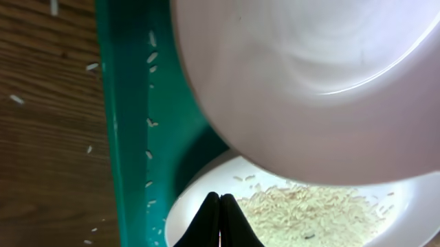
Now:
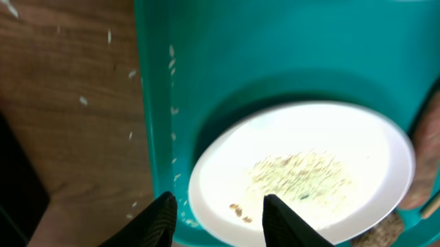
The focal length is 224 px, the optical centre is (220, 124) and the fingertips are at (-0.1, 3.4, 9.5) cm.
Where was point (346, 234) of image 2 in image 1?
out of view
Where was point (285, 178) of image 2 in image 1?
[290, 214]
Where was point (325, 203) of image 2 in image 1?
[331, 242]
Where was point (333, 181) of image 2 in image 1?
[345, 219]
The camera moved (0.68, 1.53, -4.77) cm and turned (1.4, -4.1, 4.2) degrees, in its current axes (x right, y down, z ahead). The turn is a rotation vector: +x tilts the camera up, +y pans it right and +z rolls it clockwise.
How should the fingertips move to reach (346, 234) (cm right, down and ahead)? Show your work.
Same point in image 1: out of view, so can't triangulate
Estimated depth ≈ 23.2 cm
Right of the camera ≈ 13.2 cm
Down from the camera ≈ 11.7 cm
From the fingertips = (right, down, depth) - fingertips = (13.2, 11.7, 23.2) - (-0.1, 3.4, 9.5) = (13.3, 8.3, 13.7) cm
Between the fingers? no
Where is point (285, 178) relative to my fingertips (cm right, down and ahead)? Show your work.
Same point in image 1: (290, 214)
Lens distortion: small
Corrected for the turn = (290, 214) rotated by (-1.4, 4.1, -4.2) degrees = (316, 217)
Parallax in y = 217 - 178 = 39 px
Pixels from centre = 217 - 124 = 93 px
Depth = (focal length × move down - pixels from centre × move ahead) / parallax = (224 × 1.53 - 93 × (-4.77)) / 39 = (342.72 - (-443.61)) / 39 = 786.33 / 39 = 20.2 cm
Right of the camera = (x - centre x) × depth / focal length = (285 - 220) × 20.2 / 224 = 5.9 cm
Down from the camera = (y - centre y) × depth / focal length = (178 - 124) × 20.2 / 224 = 4.9 cm
From the fingertips = (right, down, depth) - fingertips = (5.9, 4.9, 20.2) - (-0.1, 3.4, 9.5) = (6.0, 1.5, 10.7) cm
Between the fingers? no
